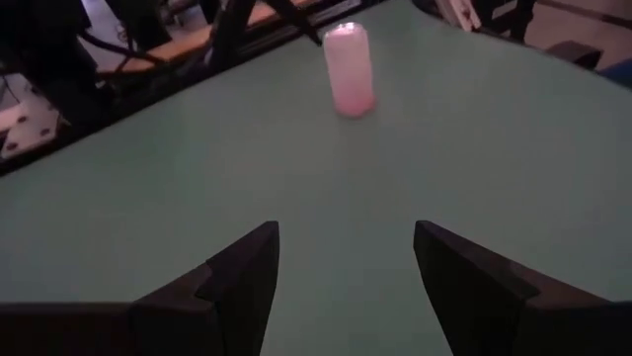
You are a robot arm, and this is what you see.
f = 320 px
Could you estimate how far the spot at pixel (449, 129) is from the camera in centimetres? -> Around 24cm
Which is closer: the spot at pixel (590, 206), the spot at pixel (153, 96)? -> The spot at pixel (590, 206)
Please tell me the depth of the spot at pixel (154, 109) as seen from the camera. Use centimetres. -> Around 37cm
